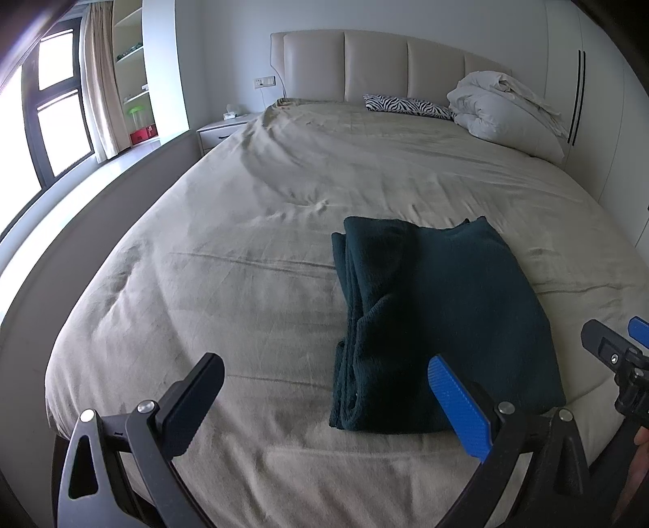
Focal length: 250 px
Query: Find the depth of the bundled white duvet at (507, 114). Measure in m. Number only.
Result: 0.778
Query: Which lies at a shorter distance from the camera: the zebra-print pillow at (406, 107) or the nightstand at (221, 132)?
Result: zebra-print pillow
Query: how far is it the bed at (252, 260) to the spot at pixel (215, 86)
Measure in m. Number only.
Result: 2.320
Query: Please identify which of the bed at (252, 260) and the dark green knitted garment at (438, 313) is nearest the camera.
Result: dark green knitted garment
Query: What's the distance to the spot at pixel (474, 316) from the camera position in m? Number only.
Result: 0.220
